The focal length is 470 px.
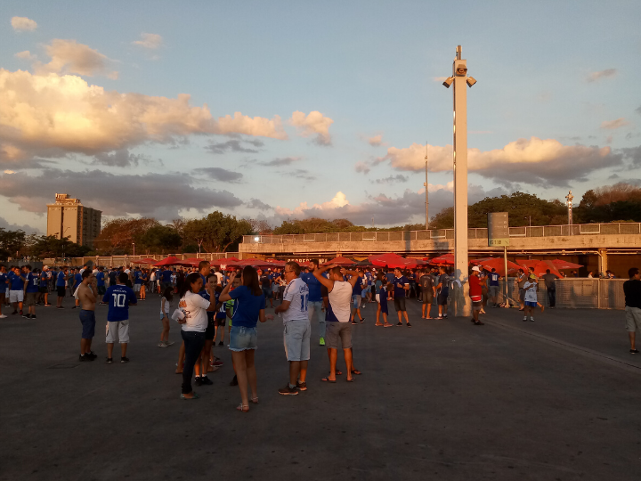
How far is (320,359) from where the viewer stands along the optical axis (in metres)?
9.87

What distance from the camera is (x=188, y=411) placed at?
245 inches

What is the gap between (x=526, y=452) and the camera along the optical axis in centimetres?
473

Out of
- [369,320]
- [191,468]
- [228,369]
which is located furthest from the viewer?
[369,320]

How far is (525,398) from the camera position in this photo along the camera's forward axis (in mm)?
6672

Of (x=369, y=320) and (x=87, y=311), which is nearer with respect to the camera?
(x=87, y=311)

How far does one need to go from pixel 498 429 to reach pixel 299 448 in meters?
2.30

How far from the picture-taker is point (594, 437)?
511 centimetres

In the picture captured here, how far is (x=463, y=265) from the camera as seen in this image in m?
20.5

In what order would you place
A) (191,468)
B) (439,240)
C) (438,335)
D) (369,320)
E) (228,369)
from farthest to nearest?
(439,240) → (369,320) → (438,335) → (228,369) → (191,468)

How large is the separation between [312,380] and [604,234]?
40.7m

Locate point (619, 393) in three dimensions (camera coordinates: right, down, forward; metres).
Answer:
(4.38, 2.24, 6.95)

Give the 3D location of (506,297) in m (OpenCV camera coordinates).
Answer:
(9.03, 2.75, 23.05)

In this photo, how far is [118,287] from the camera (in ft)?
30.7

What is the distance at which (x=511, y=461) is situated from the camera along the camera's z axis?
4500 mm

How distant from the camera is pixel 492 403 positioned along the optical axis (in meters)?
6.40

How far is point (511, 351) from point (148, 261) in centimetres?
3353

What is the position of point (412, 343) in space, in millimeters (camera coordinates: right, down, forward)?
(2284, 2549, 11750)

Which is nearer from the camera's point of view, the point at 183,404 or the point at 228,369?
the point at 183,404

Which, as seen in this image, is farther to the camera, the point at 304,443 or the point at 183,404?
the point at 183,404

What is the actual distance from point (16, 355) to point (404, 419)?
28.4 ft

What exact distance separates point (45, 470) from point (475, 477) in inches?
153

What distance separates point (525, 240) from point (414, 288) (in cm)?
1655
